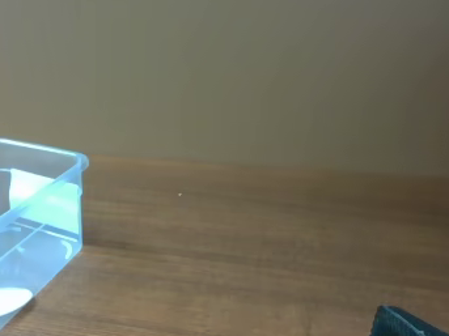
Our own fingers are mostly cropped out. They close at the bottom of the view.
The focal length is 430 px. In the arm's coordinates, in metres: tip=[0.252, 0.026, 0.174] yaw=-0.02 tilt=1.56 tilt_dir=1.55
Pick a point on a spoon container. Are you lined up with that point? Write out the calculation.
Spoon container: at (56, 217)
Where the gripper would land if lowered straight down: below the image
Gap right in the image ≈ -0.098 m
Gap up in the image ≈ 0.263 m
Image right, in the arm's axes = (cos(yaw), sin(yaw)) = (cos(-0.02), sin(-0.02)) = (1.000, -0.020)
Image up, in the arm's axes = (-sin(yaw), cos(yaw)) = (0.020, 1.000)
Move = gap right × image right + gap up × image up = -0.098 × (1.000, -0.020) + 0.263 × (0.020, 1.000) = (-0.093, 0.265) m
Goal = tip + move = (0.252, 0.026) + (-0.093, 0.265) = (0.159, 0.291) m
Distance to move = √((-0.093)² + 0.265²) = 0.281 m
Lined up (within 0.02 m)? 0.281 ≥ 0.02, so no
